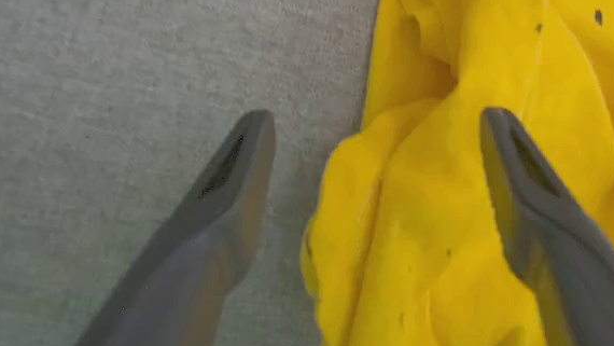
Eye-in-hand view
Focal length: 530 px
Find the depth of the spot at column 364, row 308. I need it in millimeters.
Close to 118mm.
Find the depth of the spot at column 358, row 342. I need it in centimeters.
Around 11.7cm.
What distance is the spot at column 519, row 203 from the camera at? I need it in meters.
Roughly 0.082m from the viewpoint.
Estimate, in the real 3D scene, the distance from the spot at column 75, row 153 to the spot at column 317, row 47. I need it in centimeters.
roughly 6.7cm
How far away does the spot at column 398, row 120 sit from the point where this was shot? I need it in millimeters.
The camera is 132mm from the spot at column 398, row 120.
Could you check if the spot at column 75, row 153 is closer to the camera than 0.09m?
No
